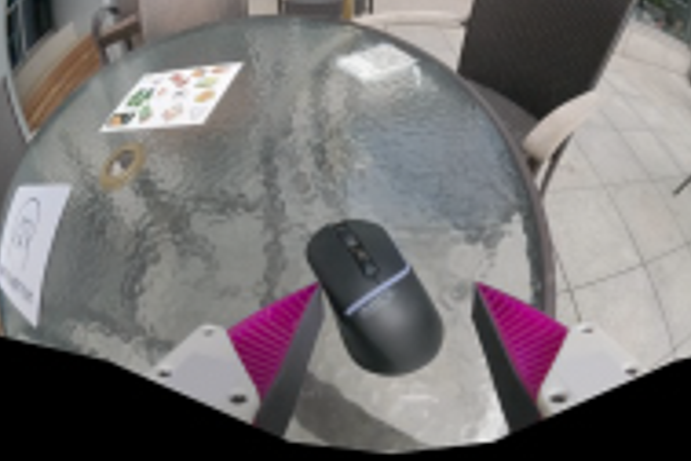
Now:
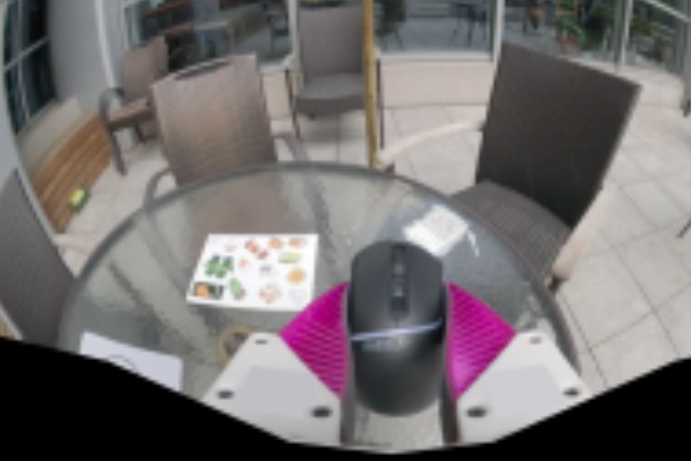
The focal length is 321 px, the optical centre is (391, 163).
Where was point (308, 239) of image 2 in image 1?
[232, 67]
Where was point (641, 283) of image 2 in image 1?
[631, 230]
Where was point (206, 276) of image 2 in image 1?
[125, 107]
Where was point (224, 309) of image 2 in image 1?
[127, 132]
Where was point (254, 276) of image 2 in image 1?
[166, 100]
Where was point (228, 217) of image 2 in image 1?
[166, 60]
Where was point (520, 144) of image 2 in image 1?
[506, 40]
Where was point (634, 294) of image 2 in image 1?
[623, 240]
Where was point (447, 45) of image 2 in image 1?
out of view
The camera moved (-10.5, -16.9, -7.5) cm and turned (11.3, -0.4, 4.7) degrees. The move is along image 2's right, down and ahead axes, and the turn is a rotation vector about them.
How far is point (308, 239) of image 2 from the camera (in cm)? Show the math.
Match in image 1: (232, 67)
Lens distortion: too large to triangulate
Depth by eye ≈ 52.5 cm
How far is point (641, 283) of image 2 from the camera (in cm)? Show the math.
Match in image 1: (631, 230)
Lens distortion: too large to triangulate
Depth by eye ≈ 115.5 cm
